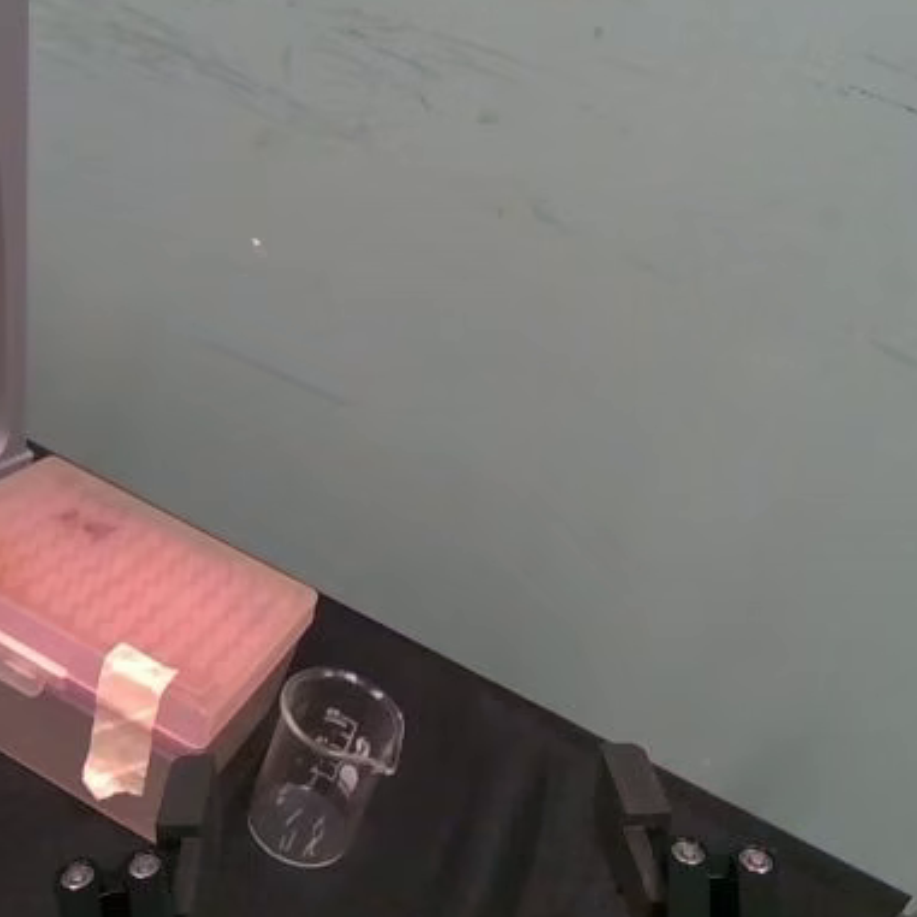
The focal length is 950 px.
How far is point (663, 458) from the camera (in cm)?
63.1
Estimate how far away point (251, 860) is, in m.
0.291
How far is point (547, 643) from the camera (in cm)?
69.8
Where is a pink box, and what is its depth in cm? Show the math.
Location: (42, 593)
Opposite edges: (8, 755), (141, 504)
Apparent size = √((141 − 8)² + (755 − 504)²) = 284 px
Physical size ≈ 9.4 cm
Distance = focal length × physical size / apparent size = 950 × 9.4 / 284 = 31.4 cm
